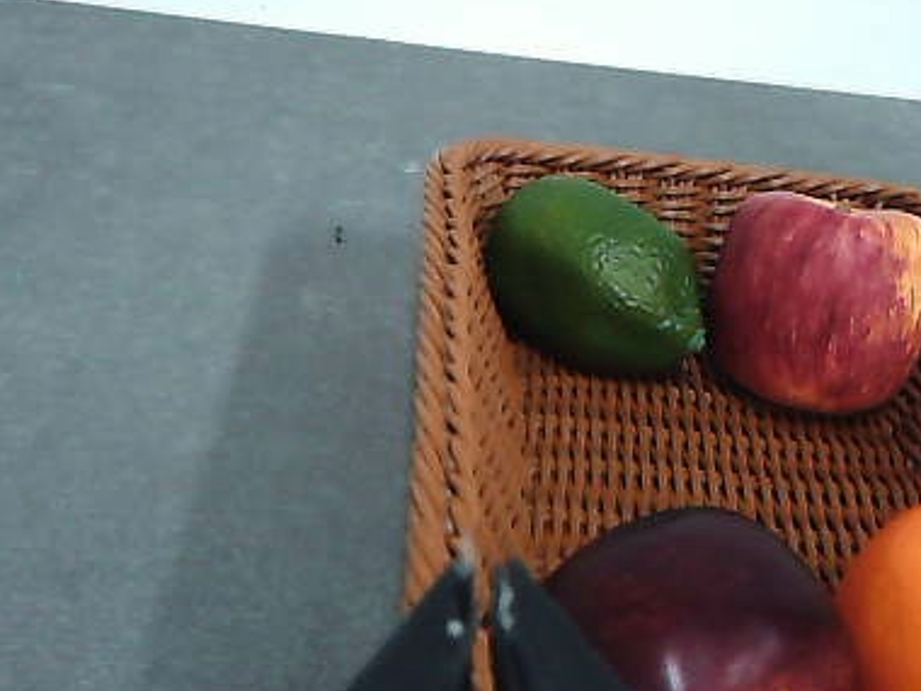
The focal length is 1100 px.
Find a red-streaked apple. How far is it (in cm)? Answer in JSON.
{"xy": [820, 287], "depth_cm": 33.8}
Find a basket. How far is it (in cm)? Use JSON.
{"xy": [541, 454], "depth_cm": 33.8}
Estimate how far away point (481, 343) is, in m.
0.317
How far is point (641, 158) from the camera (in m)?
0.416
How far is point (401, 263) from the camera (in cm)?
45.8
